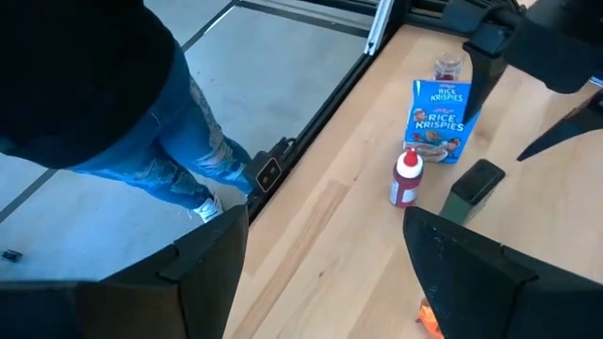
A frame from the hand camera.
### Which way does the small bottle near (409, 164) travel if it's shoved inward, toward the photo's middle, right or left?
left

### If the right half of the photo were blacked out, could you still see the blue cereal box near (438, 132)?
no

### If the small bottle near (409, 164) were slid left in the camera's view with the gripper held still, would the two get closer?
yes

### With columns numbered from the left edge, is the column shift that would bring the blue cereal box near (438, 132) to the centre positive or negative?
negative

